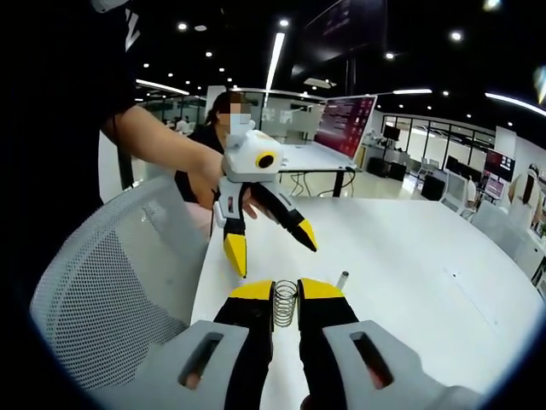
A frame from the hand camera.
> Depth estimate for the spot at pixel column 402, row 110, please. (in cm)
Approx. 463 centimeters.
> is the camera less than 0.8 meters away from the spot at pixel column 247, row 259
Yes.
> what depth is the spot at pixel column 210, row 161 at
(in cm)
Approx. 28 centimeters.
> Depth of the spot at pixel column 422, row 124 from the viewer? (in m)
Approx. 4.12 meters.
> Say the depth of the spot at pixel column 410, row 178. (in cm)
Approx. 452 centimeters.
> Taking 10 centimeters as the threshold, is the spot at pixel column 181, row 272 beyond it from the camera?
Yes.
